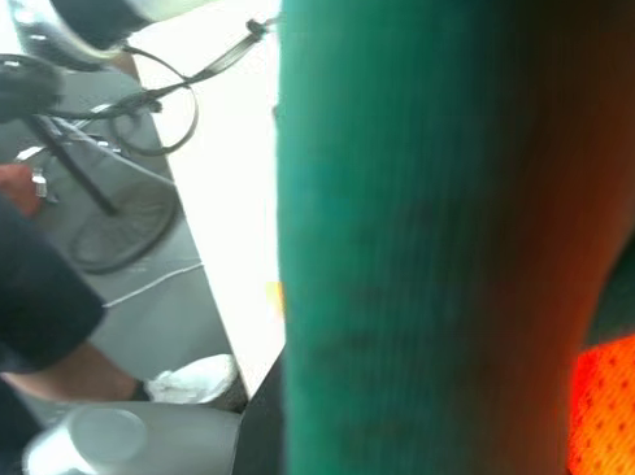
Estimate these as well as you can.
Q1. i need the depth for the point at 339,462
A1. Approx. 0.066 m.

Q2. ok so the point at 74,473 and the point at 496,435, which one is further away from the camera in this shot
A2. The point at 74,473.

Q3. Taking depth into account, what's the distance between the point at 90,465 and the point at 74,473?
A3. Approx. 0.011 m.

Q4. Tell me the distance from the viewpoint to the point at 90,465.
A4. Approx. 0.364 m.

Q5. If I'm looking through this camera, how far away is the point at 516,134?
A5. Approx. 0.053 m.

